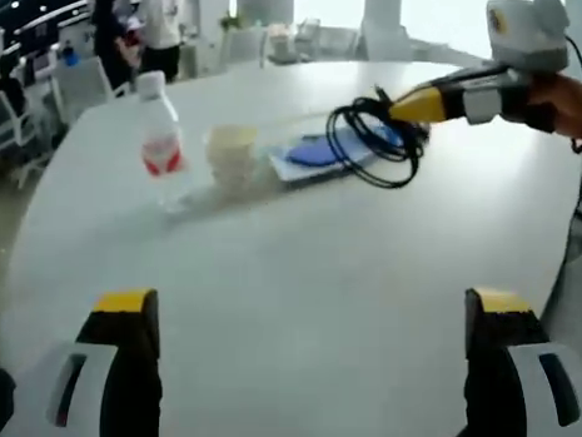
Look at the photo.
> How far from the camera would you say the spot at (522, 134) is?
Options: 13.5 inches | 21.8 inches
21.8 inches
> Please give distance of the spot at (522, 134) from the spot at (289, 271).
Options: 32.3 inches | 70.0 inches
32.3 inches
> What's the length of the vector from the spot at (318, 139) to the spot at (406, 79)?
Options: 14.8 inches | 29.9 inches
29.9 inches
> Find the depth of the spot at (327, 68).
Options: 22.4 inches | 39.6 inches | 7.1 inches | 12.6 inches
39.6 inches
> Judge whether the spot at (406, 79) lies more than 10 inches away from the camera.
Options: Yes | No
Yes
> The spot at (318, 139) closer than 8 inches to the lens?
Options: Yes | No
No
> what is distance of the spot at (336, 210) to the camera
Options: 12.9 inches | 7.9 inches
12.9 inches
